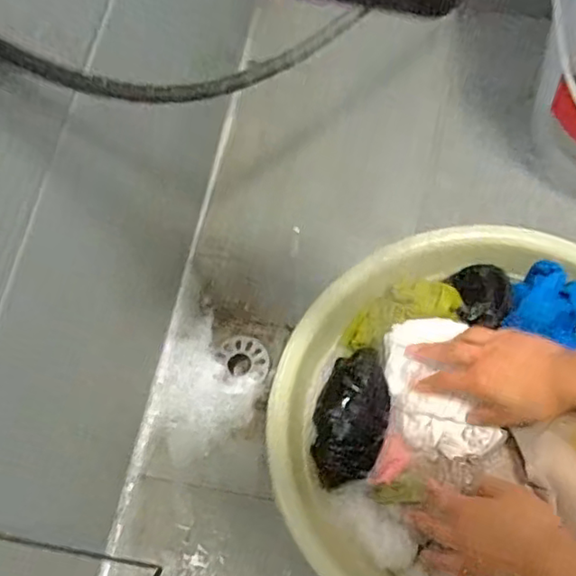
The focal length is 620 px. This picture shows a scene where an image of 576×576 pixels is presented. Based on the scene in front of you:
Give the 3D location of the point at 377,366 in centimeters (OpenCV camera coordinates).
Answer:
(9.2, 8.3, 61.5)

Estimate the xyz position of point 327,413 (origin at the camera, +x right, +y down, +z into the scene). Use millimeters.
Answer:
(40, 126, 598)

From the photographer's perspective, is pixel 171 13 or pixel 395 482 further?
pixel 171 13

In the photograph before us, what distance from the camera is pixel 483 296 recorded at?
2.090 ft

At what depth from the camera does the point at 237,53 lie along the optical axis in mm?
830

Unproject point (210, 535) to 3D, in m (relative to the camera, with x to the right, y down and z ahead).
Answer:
(-0.088, 0.288, 0.688)

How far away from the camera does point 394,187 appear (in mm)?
899

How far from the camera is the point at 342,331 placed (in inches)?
24.61

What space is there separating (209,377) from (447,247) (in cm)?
32.6

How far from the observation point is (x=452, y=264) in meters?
0.641

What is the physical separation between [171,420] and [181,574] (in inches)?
7.10

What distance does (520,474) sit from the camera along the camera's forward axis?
0.542 meters

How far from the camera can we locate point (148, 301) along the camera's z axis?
2.369 feet

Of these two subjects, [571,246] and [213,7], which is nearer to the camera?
[571,246]

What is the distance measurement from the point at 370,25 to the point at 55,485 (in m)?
0.637

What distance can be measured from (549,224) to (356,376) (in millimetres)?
386

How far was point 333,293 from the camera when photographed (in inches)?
24.95

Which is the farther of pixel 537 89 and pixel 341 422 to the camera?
pixel 537 89

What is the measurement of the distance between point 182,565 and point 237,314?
1.022 ft

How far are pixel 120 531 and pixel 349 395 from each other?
12.40 inches

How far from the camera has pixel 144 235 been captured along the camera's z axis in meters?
0.719
